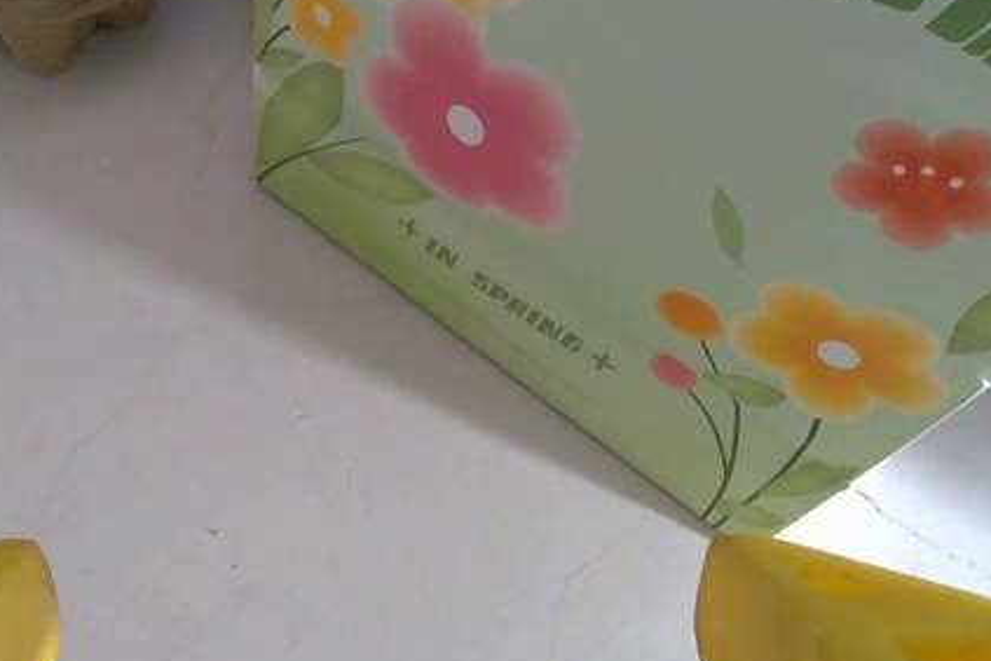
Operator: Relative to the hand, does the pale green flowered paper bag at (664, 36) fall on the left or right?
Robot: Right.
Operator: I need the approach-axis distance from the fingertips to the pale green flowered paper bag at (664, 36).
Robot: Around 115 millimeters.
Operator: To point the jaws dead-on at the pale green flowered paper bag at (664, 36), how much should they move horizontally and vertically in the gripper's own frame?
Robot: Right 58 millimeters, then up 30 millimeters.
